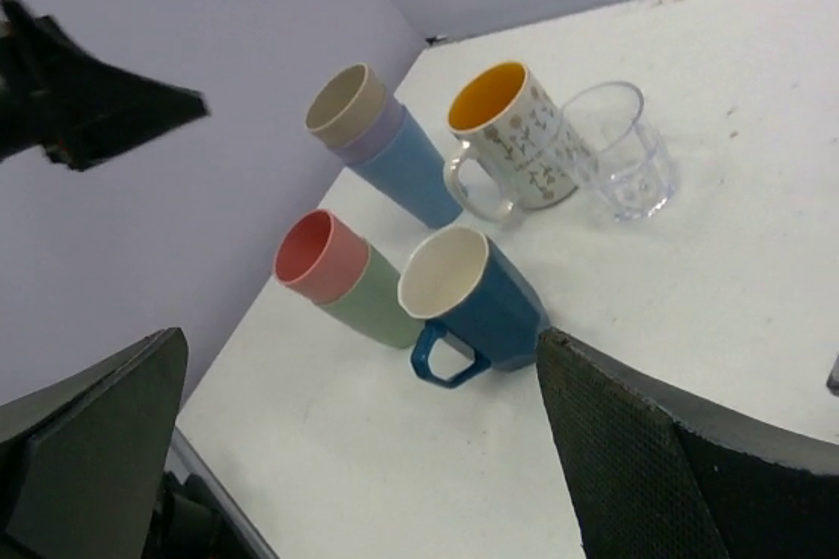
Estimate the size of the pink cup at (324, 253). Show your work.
Actual span ≈ 7.0 cm
Edges: (298, 291), (345, 225)
Span in the image = √((345 - 298)² + (291 - 225)²) = 81 px
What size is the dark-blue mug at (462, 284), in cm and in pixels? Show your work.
Actual span ≈ 11.3 cm
Edges: (446, 228), (488, 368)
Span in the image = √((488 - 446)² + (368 - 228)²) = 146 px
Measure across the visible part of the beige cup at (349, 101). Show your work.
Actual span ≈ 8.0 cm
Edges: (320, 138), (373, 74)
Span in the image = √((373 - 320)² + (138 - 74)²) = 83 px
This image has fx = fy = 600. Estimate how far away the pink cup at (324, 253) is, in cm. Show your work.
Distance from the camera = focal length × actual span / span in the image = 600 × 7.0 / 81 = 51.9 cm
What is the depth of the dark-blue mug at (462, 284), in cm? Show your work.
Distance from the camera = focal length × actual span / span in the image = 600 × 11.3 / 146 = 46.4 cm
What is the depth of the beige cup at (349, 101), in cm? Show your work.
Distance from the camera = focal length × actual span / span in the image = 600 × 8.0 / 83 = 57.8 cm
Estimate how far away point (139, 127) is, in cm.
37.8
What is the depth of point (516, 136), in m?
0.513
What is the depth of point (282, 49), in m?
0.900
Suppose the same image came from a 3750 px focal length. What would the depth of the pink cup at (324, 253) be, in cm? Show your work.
Distance from the camera = focal length × actual span / span in the image = 3750 × 7.0 / 81 = 324.1 cm
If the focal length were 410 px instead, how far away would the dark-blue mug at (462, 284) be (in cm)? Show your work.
Distance from the camera = focal length × actual span / span in the image = 410 × 11.3 / 146 = 31.7 cm
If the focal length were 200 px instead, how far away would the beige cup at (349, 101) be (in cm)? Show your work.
Distance from the camera = focal length × actual span / span in the image = 200 × 8.0 / 83 = 19.3 cm
